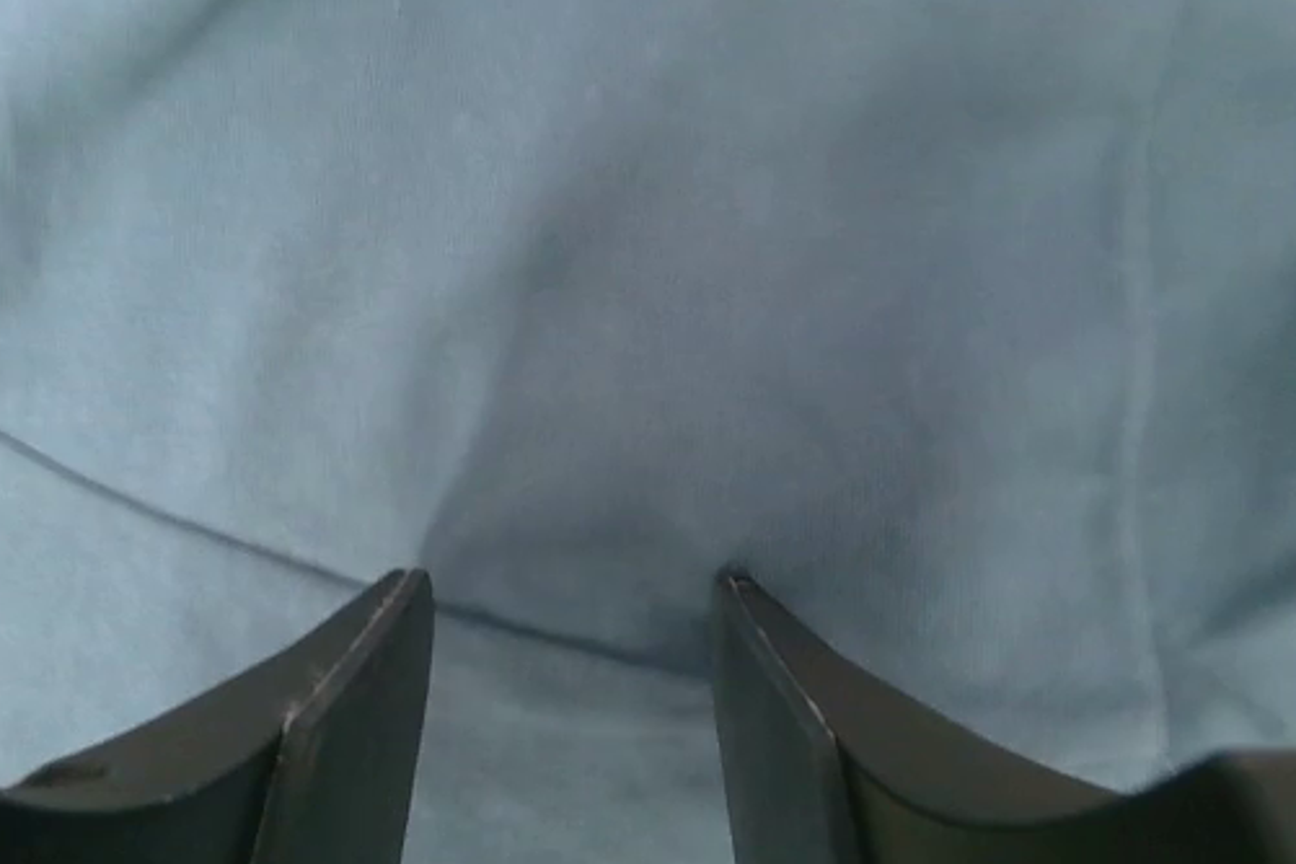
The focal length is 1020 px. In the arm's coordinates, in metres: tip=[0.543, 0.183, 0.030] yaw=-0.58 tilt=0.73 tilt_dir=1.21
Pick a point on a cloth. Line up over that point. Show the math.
Cloth: at (898, 234)
Going straight down, the gripper lands at: (578, 576)
Offset right in the picture ≈ 0.046 m
Offset up in the picture ≈ 0.052 m
Picture right, in the arm's axes = (cos(yaw), sin(yaw)) = (cos(-0.58), sin(-0.58)) = (0.836, -0.548)
Picture up, in the arm's axes = (-sin(yaw), cos(yaw)) = (0.548, 0.836)
Move = offset right · picture right + offset up · picture up = 0.046 · (0.836, -0.548) + 0.052 · (0.548, 0.836) = (0.067, 0.018) m
Goal = tip + move = (0.543, 0.183) + (0.067, 0.018) = (0.610, 0.201) m
Distance to move = √(0.067² + 0.018²) = 0.069 m
Lined up already (within 0.02 m)? 0.069 ≥ 0.02, so no
